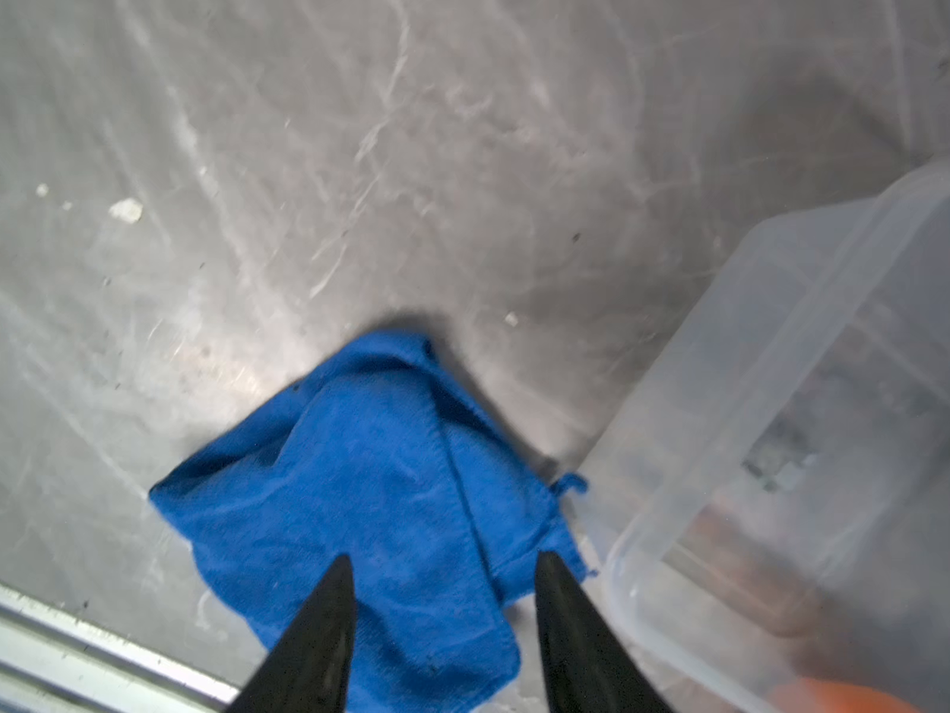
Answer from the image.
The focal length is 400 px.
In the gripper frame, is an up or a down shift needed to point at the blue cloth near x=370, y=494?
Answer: down
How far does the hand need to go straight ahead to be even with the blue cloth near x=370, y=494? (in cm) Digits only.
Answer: 7.3
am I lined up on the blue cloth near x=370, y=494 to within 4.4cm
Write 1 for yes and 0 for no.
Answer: 0
